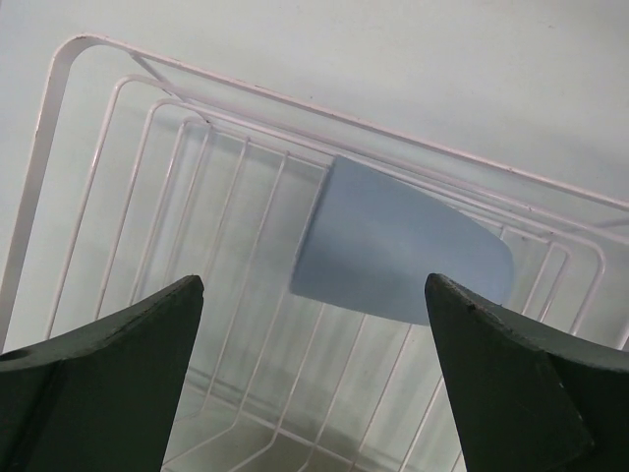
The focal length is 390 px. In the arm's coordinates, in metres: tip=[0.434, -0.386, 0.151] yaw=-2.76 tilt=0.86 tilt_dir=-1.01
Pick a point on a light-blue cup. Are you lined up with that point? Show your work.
Light-blue cup: pixel (378, 235)
Spot straight below the gripper: (328, 274)
Gap right in the image ≈ 0.023 m
Gap up in the image ≈ 0.018 m
Image right, in the arm's axes = (cos(yaw), sin(yaw)) = (cos(-2.76), sin(-2.76)) = (-0.928, -0.372)
Image up, in the arm's axes = (-sin(yaw), cos(yaw)) = (0.372, -0.928)
Move = gap right · image right + gap up · image up = 0.023 · (-0.928, -0.372) + 0.018 · (0.372, -0.928) = (-0.015, -0.025) m
Target = tip + move = (0.434, -0.386) + (-0.015, -0.025) = (0.419, -0.411) m
Distance to move = √((-0.015)² + (-0.025)²) = 0.029 m
Lined up (within 0.02 m)? 0.029 ≥ 0.02, so no
